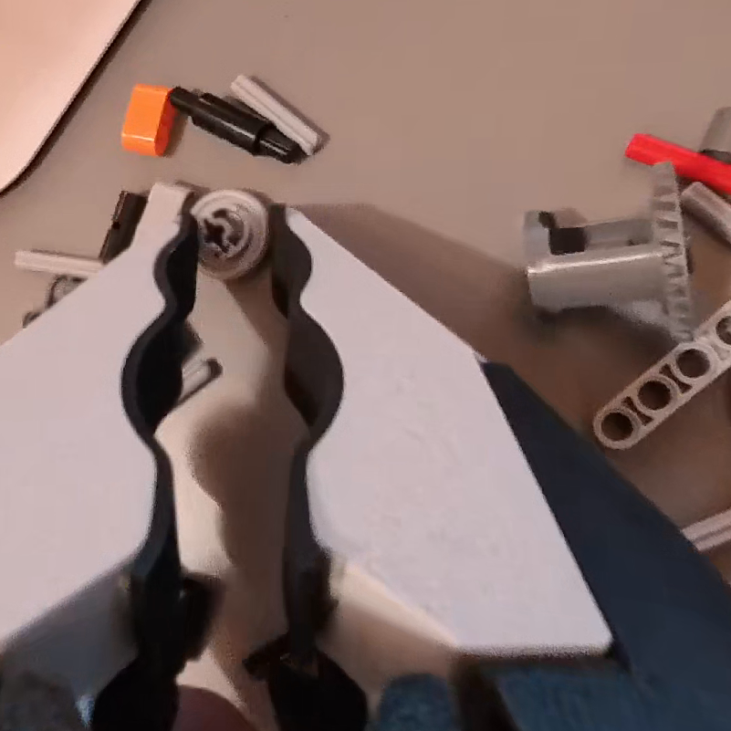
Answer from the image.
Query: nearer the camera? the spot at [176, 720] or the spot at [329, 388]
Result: The spot at [329, 388] is in front.
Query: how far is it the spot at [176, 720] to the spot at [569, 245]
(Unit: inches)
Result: Estimated: 4.7 inches.
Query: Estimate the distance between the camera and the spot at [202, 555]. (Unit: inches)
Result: Roughly 6.0 inches.
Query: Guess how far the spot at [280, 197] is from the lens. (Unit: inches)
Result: The camera is 6.0 inches from the spot at [280, 197].
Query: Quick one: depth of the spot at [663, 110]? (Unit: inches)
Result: 5.6 inches or so.
